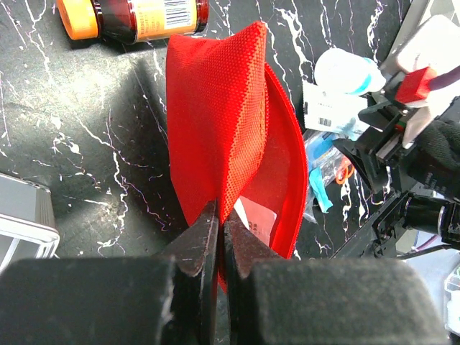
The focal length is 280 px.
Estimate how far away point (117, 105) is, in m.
0.223
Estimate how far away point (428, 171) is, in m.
0.226
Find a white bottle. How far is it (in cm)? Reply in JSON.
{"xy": [343, 72], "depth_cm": 31.1}
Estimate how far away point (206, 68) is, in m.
0.118
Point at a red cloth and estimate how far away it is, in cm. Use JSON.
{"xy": [235, 136], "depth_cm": 10.6}
